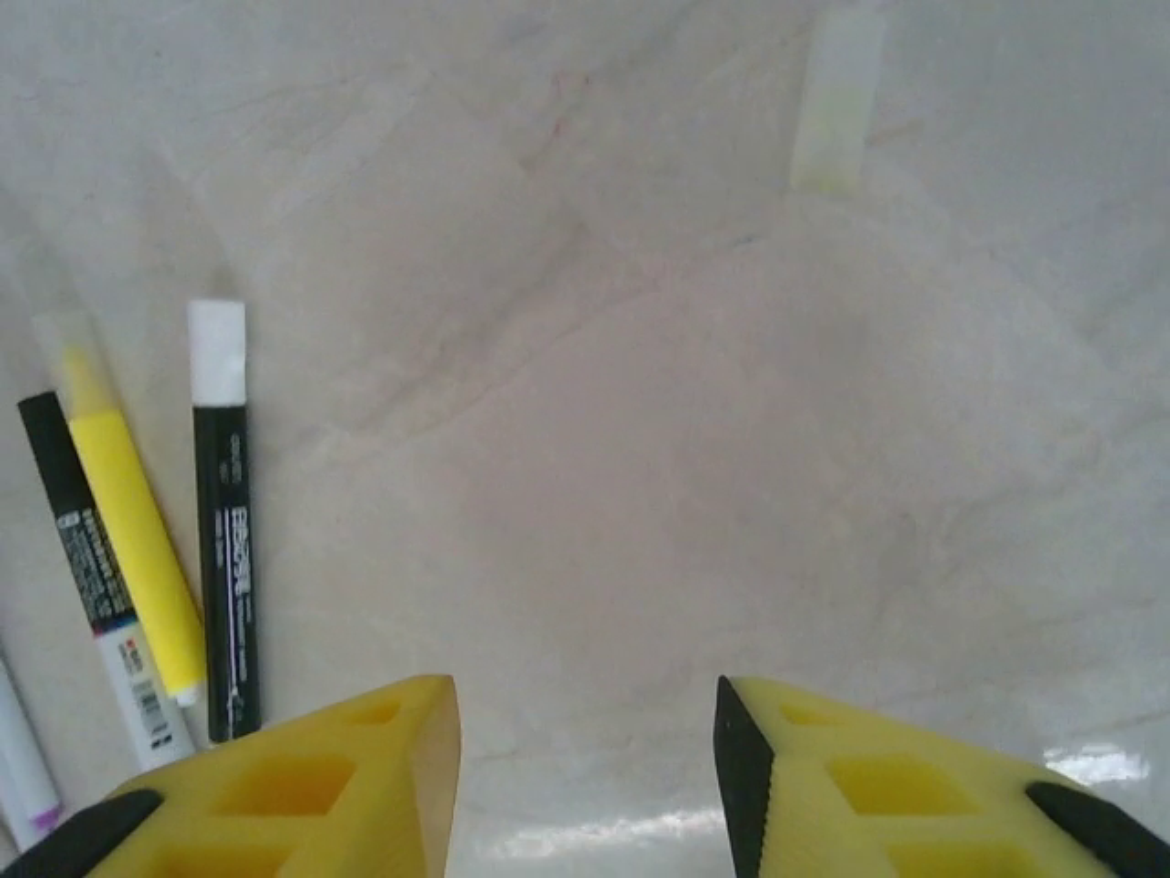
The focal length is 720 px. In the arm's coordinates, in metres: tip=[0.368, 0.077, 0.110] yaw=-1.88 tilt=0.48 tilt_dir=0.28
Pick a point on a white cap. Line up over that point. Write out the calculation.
White cap: at (216, 337)
Going straight down, the gripper lands at: (690, 551)
Error right in the image: about -0.137 m
Error up in the image: about 0.058 m
Image right, in the arm's axes = (cos(yaw), sin(yaw)) = (cos(-1.88), sin(-1.88)) = (-0.304, -0.953)
Image up, in the arm's axes = (-sin(yaw), cos(yaw)) = (0.953, -0.304)
Move = error right * image right + error up * image up = -0.137 * (-0.304, -0.953) + 0.058 * (0.953, -0.304) = (0.097, 0.113) m
Target = tip + move = (0.368, 0.077) + (0.097, 0.113) = (0.465, 0.190) m
Distance to move = sqrt(0.097^2 + 0.113^2) = 0.149 m
Lined up before moving (within 0.02 m)? 0.149 >= 0.02, so no
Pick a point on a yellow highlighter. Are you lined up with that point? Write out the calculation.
Yellow highlighter: at (99, 430)
Going straight down, the gripper lands at: (690, 551)
Error right in the image: about -0.187 m
Error up in the image: about 0.030 m
Image right, in the arm's axes = (cos(yaw), sin(yaw)) = (cos(-1.88), sin(-1.88)) = (-0.304, -0.953)
Image up, in the arm's axes = (-sin(yaw), cos(yaw)) = (0.953, -0.304)
Move = error right * image right + error up * image up = -0.187 * (-0.304, -0.953) + 0.030 * (0.953, -0.304) = (0.085, 0.169) m
Target = tip + move = (0.368, 0.077) + (0.085, 0.169) = (0.453, 0.246) m
Distance to move = sqrt(0.085^2 + 0.169^2) = 0.189 m
Lined up (within 0.02 m)? 0.189 >= 0.02, so no
